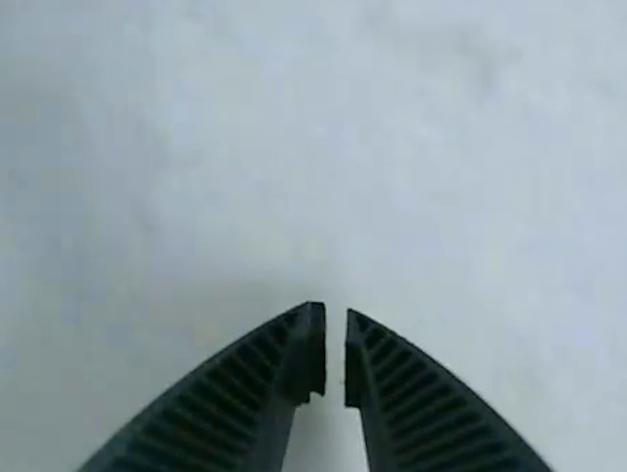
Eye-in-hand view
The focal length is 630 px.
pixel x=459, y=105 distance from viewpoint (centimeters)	14.2
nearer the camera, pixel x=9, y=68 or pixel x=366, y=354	pixel x=366, y=354
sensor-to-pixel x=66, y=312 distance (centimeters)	14.7
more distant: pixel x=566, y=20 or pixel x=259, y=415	pixel x=566, y=20
